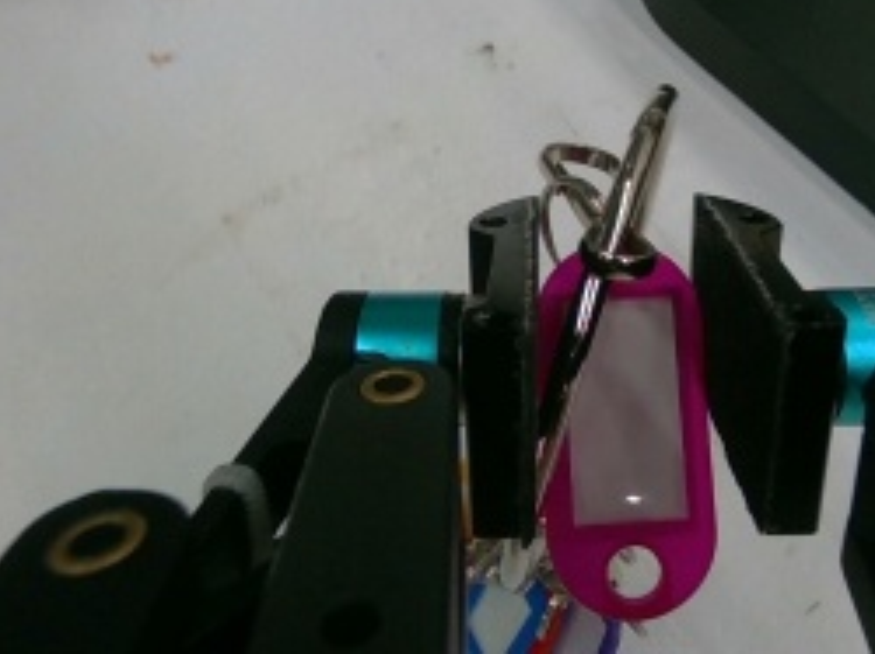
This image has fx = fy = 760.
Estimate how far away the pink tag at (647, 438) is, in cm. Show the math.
True size ≈ 1.8 cm
Opposite edges: (566, 444), (706, 434)
Size in pixels = √((706 - 566)² + (444 - 434)²) = 140 px
Depth = focal length × true size / size in pixels = 760 × 1.8 / 140 = 9.8 cm
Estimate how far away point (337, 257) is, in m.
0.264
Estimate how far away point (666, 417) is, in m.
0.099
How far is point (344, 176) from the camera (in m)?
0.281
